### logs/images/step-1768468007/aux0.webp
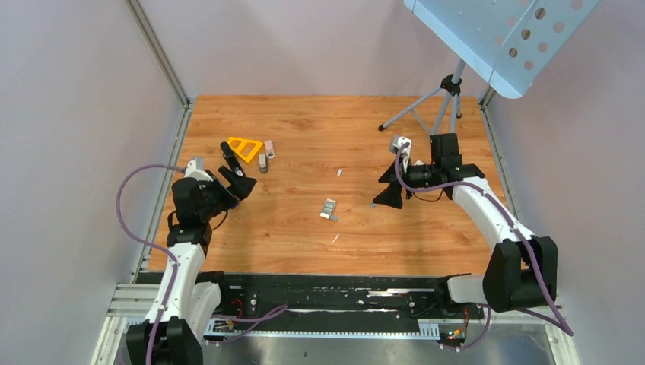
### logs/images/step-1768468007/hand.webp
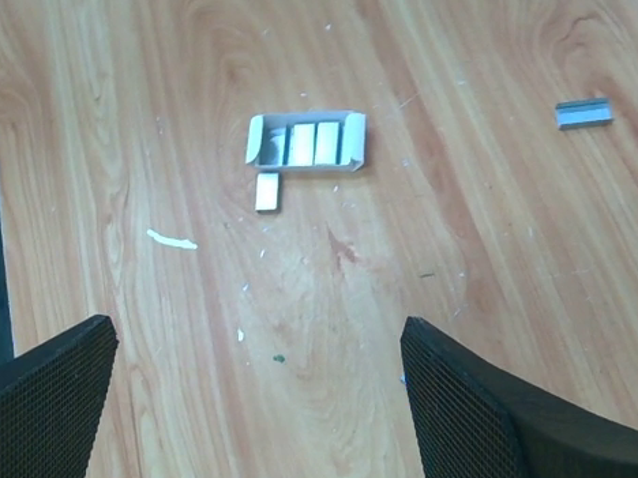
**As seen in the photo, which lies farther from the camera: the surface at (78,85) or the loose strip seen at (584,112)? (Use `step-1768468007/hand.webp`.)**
the surface at (78,85)

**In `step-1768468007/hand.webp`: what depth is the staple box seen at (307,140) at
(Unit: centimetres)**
It's about 33.5cm away.

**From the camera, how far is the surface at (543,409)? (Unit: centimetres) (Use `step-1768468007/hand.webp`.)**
Somewhere near 9.0cm.

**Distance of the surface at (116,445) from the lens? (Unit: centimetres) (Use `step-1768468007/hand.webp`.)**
Its depth is about 30.6cm.

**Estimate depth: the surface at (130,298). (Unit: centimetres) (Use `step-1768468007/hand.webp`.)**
33.2cm from the camera.

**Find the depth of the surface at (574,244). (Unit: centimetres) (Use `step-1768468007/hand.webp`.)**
Depth: 30.0cm.

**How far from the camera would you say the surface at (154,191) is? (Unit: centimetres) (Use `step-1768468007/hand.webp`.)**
35.1cm.

